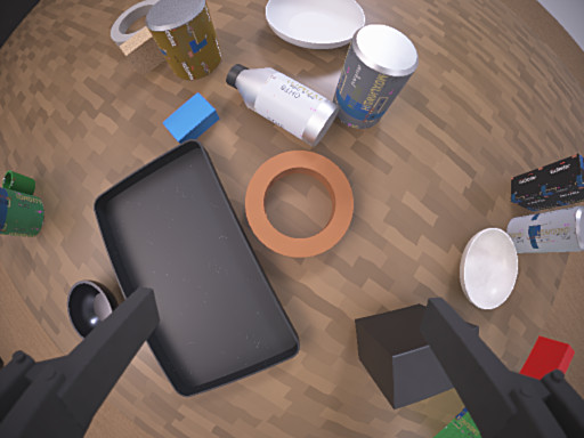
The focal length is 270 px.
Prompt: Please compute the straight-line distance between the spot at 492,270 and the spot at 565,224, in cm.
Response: 13

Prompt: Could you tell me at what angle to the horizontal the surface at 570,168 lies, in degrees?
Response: 90

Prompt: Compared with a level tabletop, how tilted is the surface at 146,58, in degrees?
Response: 90

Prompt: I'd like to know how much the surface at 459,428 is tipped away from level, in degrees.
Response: 90

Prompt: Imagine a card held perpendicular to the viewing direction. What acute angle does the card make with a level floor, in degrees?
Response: 6

